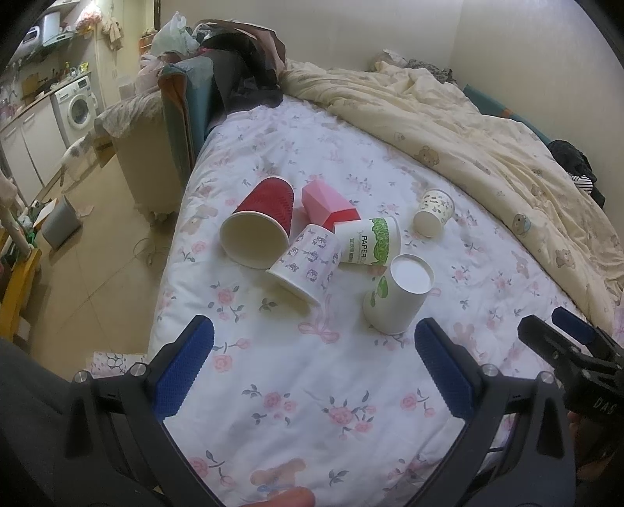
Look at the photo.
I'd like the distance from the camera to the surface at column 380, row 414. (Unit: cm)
20.2 cm.
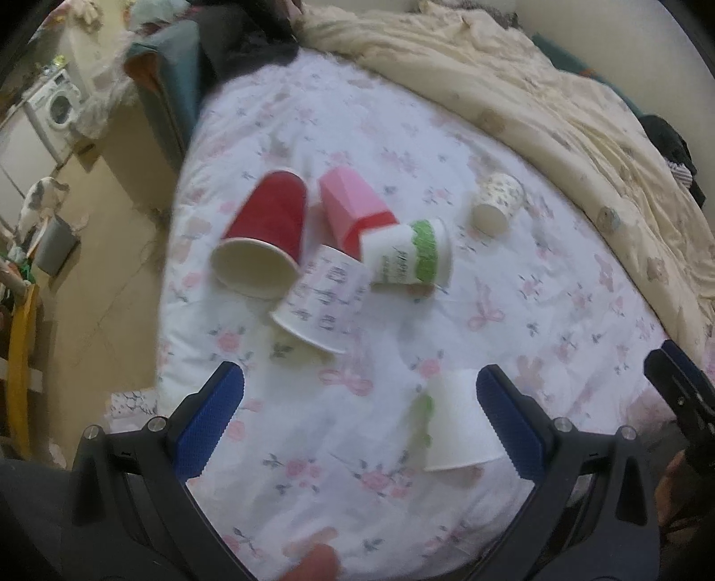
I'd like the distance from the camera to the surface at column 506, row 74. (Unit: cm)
52.5 cm.
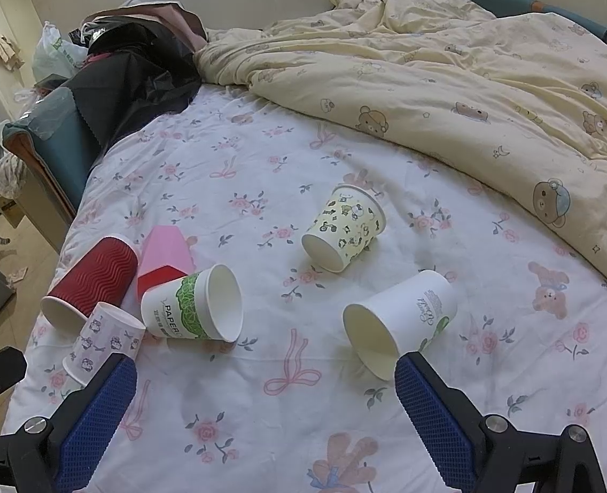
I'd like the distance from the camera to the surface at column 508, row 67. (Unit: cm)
52.3 cm.
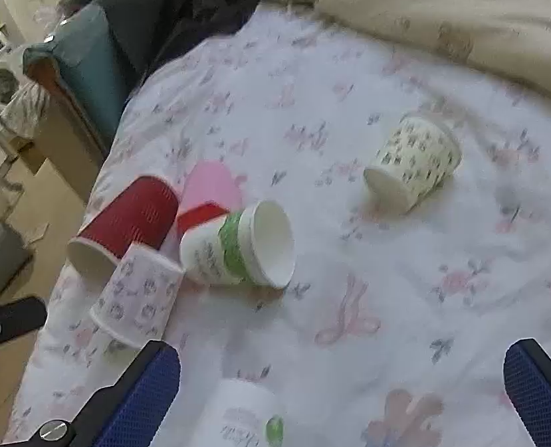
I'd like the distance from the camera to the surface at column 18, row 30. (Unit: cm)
235.5 cm.
